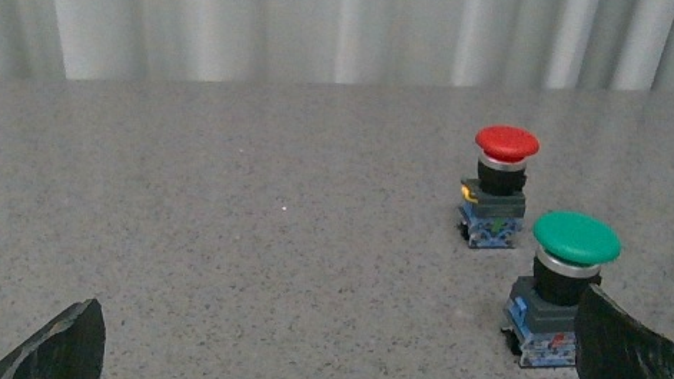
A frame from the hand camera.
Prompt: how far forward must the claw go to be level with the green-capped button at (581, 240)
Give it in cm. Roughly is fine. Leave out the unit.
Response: 14

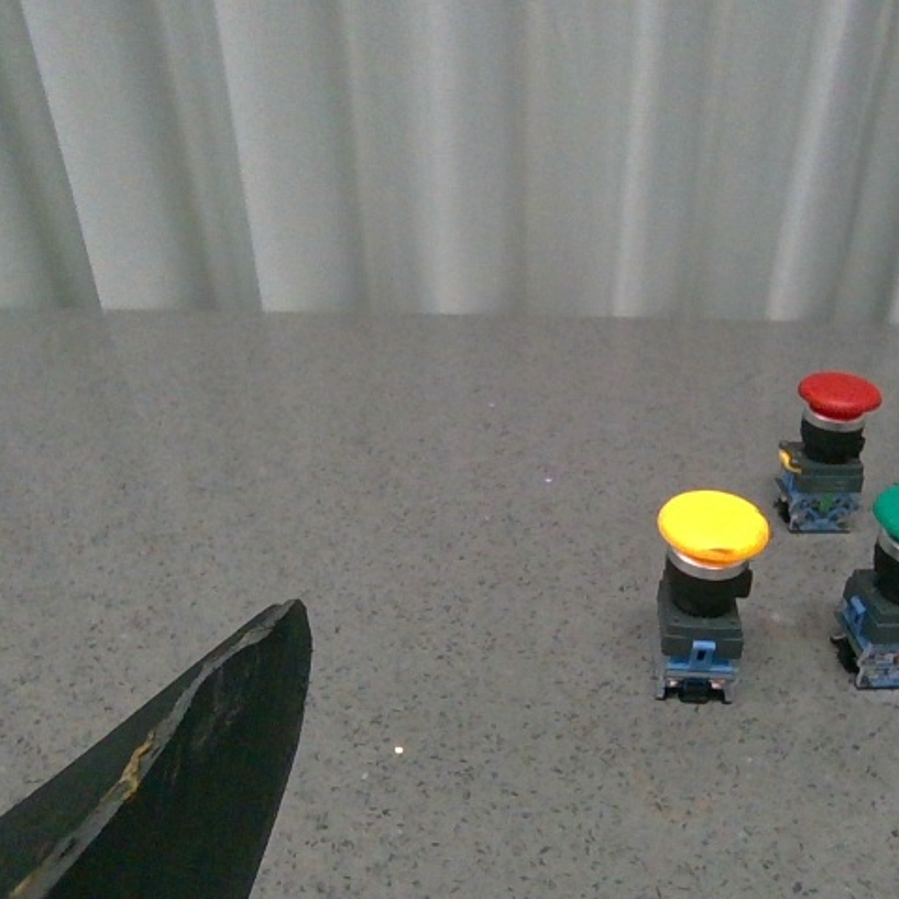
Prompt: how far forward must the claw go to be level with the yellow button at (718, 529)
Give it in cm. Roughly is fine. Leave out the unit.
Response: 14

